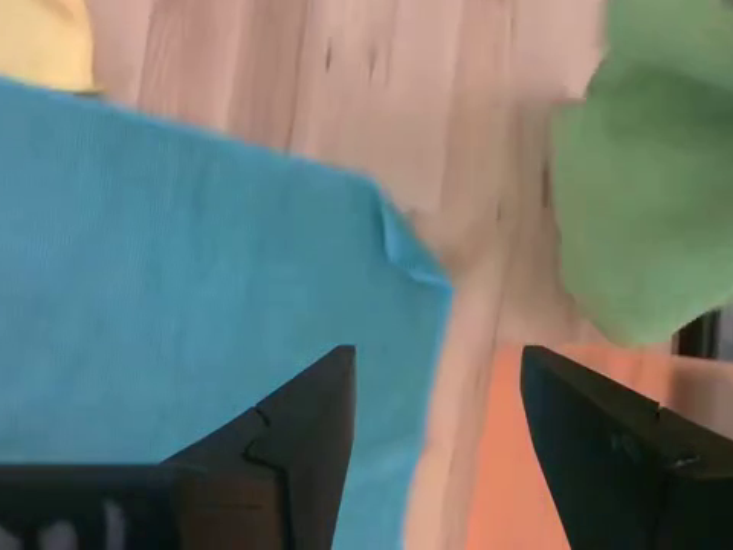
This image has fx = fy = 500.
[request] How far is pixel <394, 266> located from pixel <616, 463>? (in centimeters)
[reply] I'd say 23.4 cm.
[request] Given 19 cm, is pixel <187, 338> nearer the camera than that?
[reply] no
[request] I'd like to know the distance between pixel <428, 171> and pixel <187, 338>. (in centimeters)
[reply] I'd say 17.0 cm.
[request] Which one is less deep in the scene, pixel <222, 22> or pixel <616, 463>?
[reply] The closer one is pixel <616, 463>.
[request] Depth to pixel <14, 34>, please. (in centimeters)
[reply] Around 23.4 cm.
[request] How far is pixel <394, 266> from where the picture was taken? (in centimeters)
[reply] Around 29.9 cm.
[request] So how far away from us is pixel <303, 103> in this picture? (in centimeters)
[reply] The depth is 28.1 cm.
